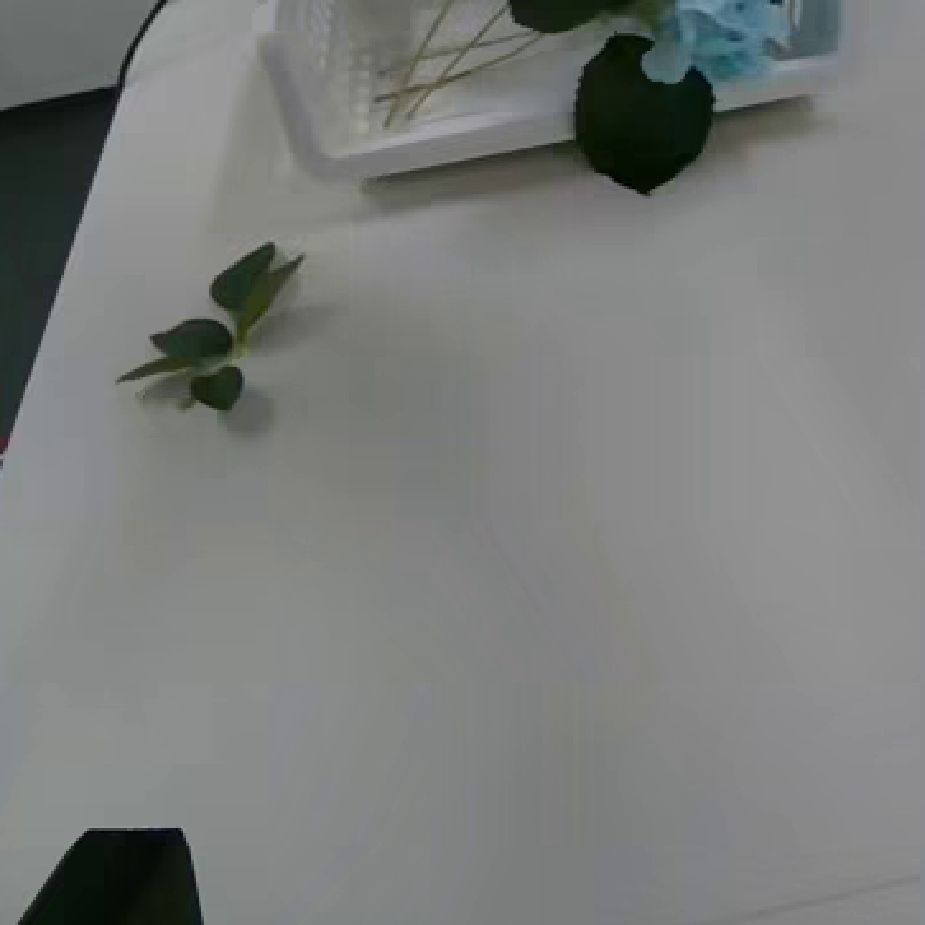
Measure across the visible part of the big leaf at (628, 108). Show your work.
Real size ≈ 8.3 cm
Edges: (582, 80), (699, 153)
Size in the image = √((699 − 582)² + (153 − 80)²) = 138 px
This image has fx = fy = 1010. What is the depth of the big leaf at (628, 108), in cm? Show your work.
Depth = focal length × real size ÷ size in the image = 1010 × 8.3 ÷ 138 = 60.7 cm
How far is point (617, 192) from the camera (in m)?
0.611
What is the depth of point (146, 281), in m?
0.628
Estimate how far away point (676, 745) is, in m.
0.365
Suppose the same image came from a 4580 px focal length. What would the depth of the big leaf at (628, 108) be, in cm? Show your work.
Depth = focal length × real size ÷ size in the image = 4580 × 8.3 ÷ 138 = 275.5 cm
